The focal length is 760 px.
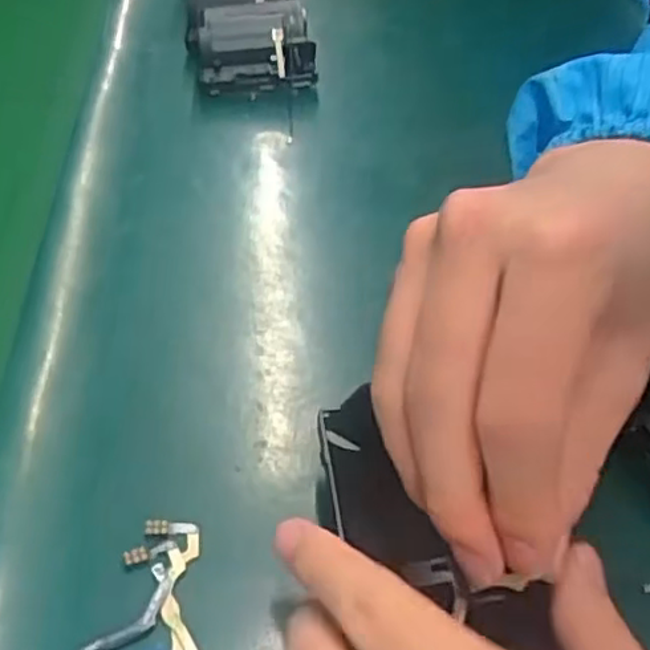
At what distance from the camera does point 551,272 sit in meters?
0.19

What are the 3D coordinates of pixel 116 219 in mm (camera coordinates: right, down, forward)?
(-101, -51, 356)

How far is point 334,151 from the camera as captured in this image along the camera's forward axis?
408 mm

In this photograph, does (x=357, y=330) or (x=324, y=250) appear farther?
(x=324, y=250)

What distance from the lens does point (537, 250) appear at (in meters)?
0.20

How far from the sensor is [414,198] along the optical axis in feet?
1.28

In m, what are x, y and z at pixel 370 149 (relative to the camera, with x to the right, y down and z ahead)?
(0.024, -0.096, 0.411)

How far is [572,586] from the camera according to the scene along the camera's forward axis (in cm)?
23.4

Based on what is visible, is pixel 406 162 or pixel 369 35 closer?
pixel 406 162

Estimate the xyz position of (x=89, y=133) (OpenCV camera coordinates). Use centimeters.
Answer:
(-13.1, -10.7, 40.2)

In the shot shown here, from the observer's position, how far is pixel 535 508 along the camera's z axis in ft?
0.67

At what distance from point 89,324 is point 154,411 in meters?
0.06

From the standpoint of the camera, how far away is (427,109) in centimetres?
44.2

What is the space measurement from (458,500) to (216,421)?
0.11 m

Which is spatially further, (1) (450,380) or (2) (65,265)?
(2) (65,265)

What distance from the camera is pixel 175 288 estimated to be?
33.5cm

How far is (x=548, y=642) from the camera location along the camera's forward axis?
22.6 cm

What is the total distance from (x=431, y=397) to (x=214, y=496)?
10.1 cm

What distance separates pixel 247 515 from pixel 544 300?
130 mm

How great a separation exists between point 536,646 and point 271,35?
331 mm

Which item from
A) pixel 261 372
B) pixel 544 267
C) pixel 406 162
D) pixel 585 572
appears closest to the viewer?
pixel 544 267

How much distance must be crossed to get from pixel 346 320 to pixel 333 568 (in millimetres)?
134

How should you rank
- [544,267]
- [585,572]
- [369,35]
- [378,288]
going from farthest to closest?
[369,35] → [378,288] → [585,572] → [544,267]
